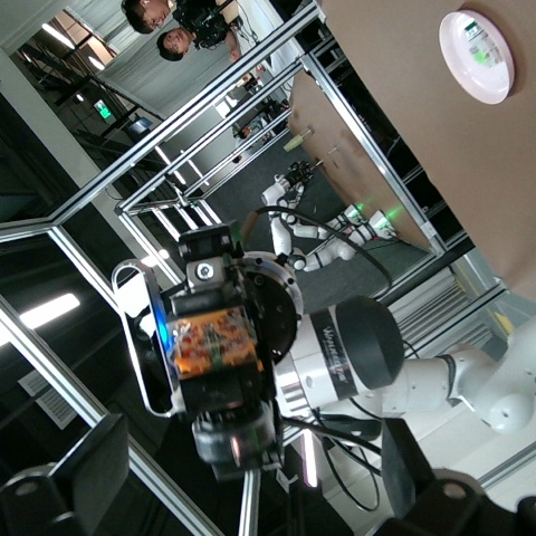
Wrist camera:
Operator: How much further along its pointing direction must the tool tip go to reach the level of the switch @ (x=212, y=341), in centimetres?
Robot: approximately 8.2 cm
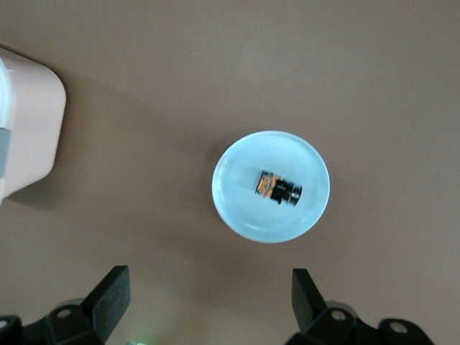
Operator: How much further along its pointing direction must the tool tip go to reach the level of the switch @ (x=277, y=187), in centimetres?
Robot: approximately 26.0 cm
